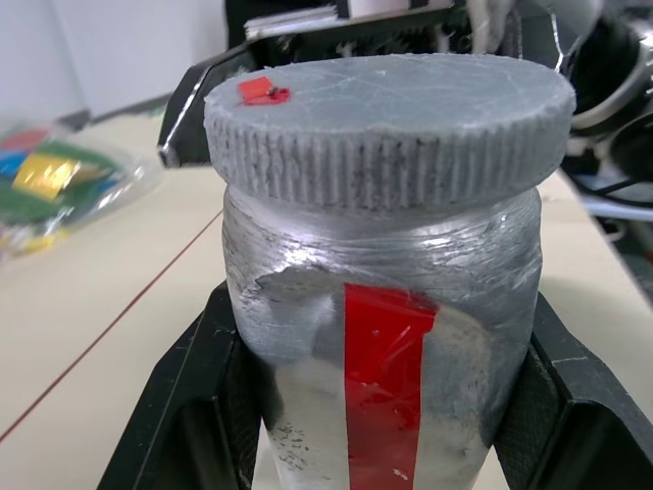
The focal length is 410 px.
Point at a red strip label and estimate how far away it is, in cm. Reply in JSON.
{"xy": [389, 322], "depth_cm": 5.5}
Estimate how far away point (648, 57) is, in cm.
21.1
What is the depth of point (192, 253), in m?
0.352
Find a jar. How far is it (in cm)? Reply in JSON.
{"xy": [382, 225], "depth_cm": 5.1}
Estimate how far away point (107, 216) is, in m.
0.415
